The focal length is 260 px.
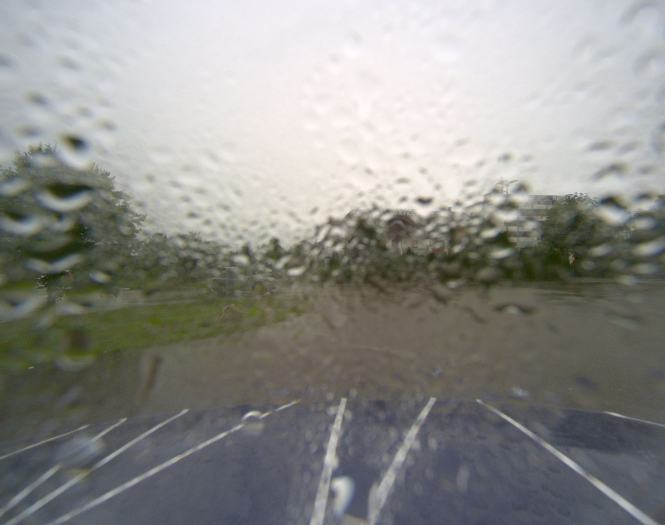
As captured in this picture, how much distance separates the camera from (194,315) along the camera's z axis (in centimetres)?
1099

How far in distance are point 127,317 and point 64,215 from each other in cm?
525

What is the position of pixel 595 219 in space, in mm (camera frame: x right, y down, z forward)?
(25183, -4088, 23956)

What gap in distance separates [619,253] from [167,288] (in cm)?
4352

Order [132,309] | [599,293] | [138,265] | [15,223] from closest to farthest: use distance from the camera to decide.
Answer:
1. [15,223]
2. [138,265]
3. [132,309]
4. [599,293]

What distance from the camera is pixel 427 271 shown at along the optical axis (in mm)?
24545

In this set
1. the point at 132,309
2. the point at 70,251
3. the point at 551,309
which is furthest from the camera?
the point at 132,309

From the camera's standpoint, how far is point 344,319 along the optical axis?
836 centimetres

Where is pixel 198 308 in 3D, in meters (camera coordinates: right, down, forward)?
(-6.64, 2.30, 13.53)

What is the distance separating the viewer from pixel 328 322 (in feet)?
26.3

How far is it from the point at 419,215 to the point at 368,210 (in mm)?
10469

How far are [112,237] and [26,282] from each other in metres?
2.32

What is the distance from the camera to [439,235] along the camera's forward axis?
1861 inches

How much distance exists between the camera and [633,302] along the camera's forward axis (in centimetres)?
1041

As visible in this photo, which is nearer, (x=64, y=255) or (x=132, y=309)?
(x=64, y=255)

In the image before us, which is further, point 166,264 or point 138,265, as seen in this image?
point 166,264

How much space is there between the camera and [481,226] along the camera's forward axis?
25652 mm

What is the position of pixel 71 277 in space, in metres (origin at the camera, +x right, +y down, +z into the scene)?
(-8.91, 0.52, 9.54)

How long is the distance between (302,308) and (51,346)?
21.5 ft

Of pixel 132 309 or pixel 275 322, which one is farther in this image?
pixel 132 309

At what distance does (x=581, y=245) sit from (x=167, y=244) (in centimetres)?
4772

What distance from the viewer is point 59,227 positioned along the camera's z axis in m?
7.97

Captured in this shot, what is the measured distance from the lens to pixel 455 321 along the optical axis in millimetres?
7629
